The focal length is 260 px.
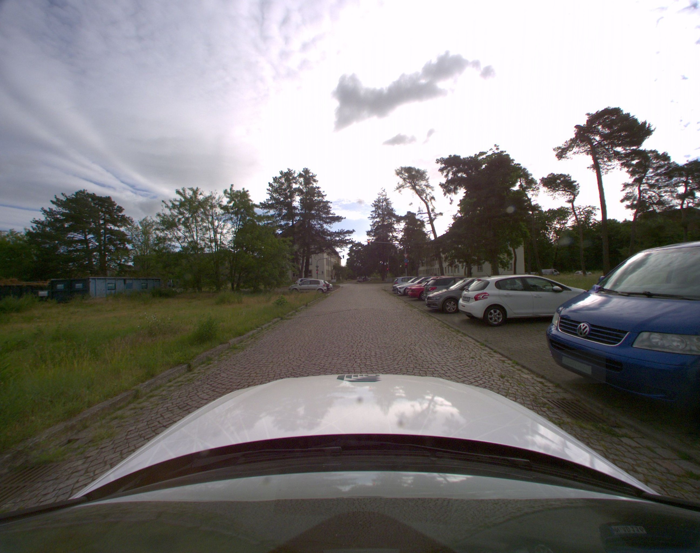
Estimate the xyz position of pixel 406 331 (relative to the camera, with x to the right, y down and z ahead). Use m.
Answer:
(1.42, 1.54, 7.20)

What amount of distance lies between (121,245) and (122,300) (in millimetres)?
47016

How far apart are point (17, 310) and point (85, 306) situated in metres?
2.58

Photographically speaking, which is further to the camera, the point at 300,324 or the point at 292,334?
the point at 300,324

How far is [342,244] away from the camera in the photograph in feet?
151

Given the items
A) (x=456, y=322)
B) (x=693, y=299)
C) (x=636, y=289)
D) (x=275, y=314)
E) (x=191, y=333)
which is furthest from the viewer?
(x=275, y=314)

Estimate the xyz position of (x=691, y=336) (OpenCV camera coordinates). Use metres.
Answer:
(3.20, 0.58, 2.49)

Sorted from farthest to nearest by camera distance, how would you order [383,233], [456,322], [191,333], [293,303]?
[383,233] > [293,303] > [456,322] > [191,333]

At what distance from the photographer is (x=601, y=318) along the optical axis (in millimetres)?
3121

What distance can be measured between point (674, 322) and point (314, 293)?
21569 mm

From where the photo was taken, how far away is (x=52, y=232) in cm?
4332

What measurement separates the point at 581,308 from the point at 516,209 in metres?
23.9

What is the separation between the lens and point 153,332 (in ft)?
21.0

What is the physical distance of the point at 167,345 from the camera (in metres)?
5.76

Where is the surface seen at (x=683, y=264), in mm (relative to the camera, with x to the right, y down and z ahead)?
(4989, -160, 3977)

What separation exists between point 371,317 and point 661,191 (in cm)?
6115

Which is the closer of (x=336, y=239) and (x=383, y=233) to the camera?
(x=336, y=239)

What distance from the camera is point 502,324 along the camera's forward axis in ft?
25.6

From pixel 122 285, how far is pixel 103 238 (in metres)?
41.0

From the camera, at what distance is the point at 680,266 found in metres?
3.94

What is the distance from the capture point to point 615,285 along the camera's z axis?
3742mm

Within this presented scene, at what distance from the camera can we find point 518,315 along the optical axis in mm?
7805

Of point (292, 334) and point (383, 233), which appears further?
point (383, 233)
